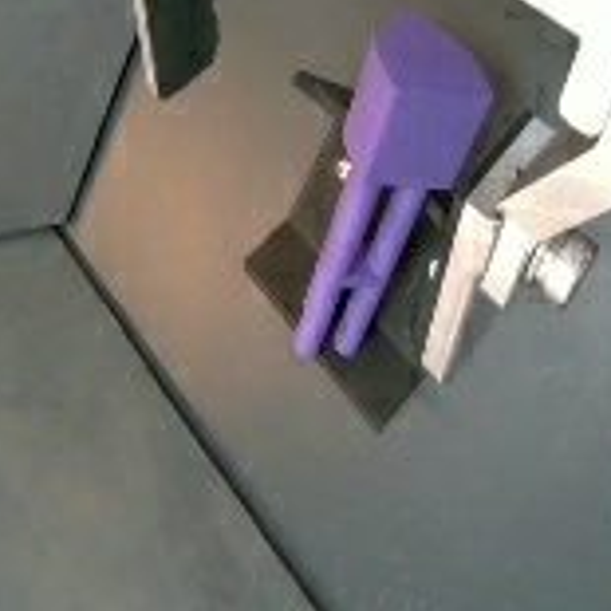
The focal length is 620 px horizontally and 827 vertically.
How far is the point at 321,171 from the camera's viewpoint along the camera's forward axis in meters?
0.402

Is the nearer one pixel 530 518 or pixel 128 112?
pixel 530 518

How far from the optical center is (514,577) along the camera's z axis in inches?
14.73

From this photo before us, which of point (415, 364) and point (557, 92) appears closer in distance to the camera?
point (557, 92)

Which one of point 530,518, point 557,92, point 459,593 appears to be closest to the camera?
point 557,92

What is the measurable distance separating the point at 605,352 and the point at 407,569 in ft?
0.524

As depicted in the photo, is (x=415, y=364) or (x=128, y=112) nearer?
(x=415, y=364)

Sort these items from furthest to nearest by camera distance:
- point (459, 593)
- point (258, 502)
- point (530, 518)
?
point (258, 502), point (459, 593), point (530, 518)

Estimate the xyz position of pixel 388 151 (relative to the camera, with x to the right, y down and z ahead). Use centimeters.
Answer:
(3.6, -5.1, 27.4)

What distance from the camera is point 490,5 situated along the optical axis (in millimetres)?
354

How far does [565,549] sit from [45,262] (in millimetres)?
426

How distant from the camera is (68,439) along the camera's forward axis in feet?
1.518

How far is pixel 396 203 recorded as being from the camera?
0.312 m

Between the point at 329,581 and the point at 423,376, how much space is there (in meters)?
0.136

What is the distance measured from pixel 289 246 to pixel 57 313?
21.9 cm

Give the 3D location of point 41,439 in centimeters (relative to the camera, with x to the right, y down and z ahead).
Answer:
(-20.3, 7.8, 46.2)

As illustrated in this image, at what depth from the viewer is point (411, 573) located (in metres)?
0.405

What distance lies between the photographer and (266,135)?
429mm

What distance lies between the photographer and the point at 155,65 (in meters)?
0.151

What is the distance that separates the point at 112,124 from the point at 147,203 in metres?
0.061

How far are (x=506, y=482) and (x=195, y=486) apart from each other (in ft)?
0.718

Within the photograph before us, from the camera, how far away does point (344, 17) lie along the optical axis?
39.4cm

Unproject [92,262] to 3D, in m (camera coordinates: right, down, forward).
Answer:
(-0.182, -0.028, 0.517)
